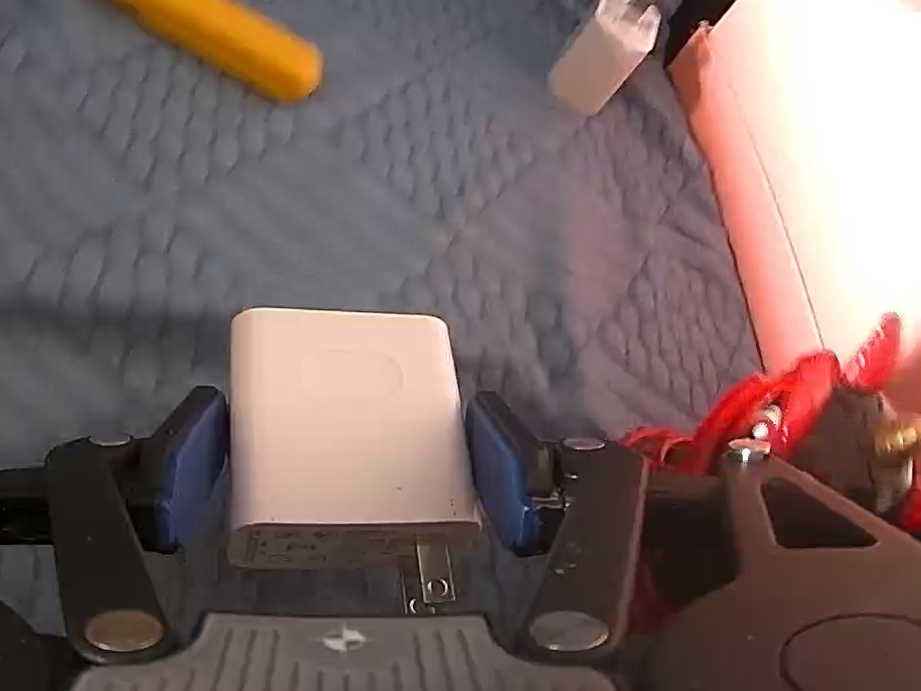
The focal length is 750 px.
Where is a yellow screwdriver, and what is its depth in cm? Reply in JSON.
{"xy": [189, 17], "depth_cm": 24.5}
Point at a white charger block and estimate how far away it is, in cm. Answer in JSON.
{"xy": [345, 415], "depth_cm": 13.2}
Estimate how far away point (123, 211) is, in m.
0.226
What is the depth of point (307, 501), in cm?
12.1
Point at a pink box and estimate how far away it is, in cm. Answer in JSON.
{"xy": [884, 224], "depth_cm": 21.5}
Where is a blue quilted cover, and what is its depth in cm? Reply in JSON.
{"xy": [250, 224], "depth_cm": 24.0}
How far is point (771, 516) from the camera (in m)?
0.080
